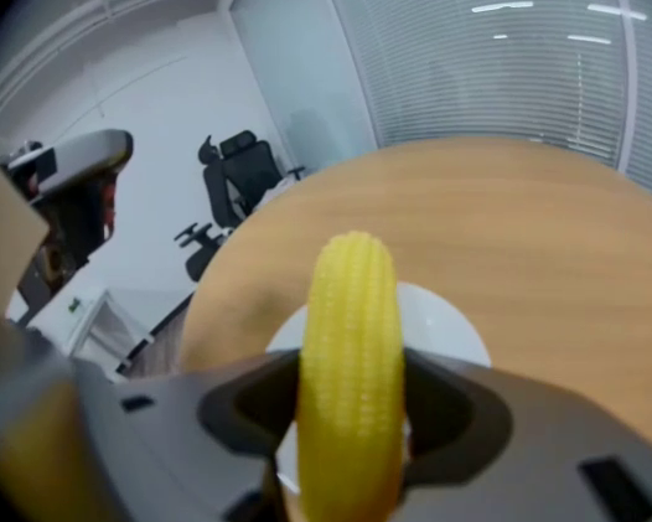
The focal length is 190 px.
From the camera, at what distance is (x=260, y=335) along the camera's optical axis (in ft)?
0.558

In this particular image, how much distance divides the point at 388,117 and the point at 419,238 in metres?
0.901

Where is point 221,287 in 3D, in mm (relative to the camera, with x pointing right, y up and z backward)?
(-163, -40, -274)

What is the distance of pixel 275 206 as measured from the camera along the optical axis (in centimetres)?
50.1

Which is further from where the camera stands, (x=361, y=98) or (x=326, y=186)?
(x=361, y=98)

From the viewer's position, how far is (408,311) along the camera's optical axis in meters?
0.119

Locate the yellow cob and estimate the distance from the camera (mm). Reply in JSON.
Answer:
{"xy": [350, 356], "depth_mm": 73}

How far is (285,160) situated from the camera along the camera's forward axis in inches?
71.54

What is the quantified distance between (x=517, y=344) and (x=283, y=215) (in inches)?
17.10

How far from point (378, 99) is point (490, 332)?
105.3cm

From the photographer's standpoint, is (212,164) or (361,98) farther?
(212,164)

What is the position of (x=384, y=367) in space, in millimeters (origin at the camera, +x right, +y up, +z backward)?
(25, -47, -73)

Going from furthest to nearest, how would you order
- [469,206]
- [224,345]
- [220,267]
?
[220,267] → [469,206] → [224,345]

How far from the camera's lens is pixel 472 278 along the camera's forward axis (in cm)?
12.7

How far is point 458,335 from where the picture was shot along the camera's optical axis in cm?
9.4

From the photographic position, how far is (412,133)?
0.716 meters

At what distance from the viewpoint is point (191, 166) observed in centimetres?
144.4

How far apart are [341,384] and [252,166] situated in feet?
6.322
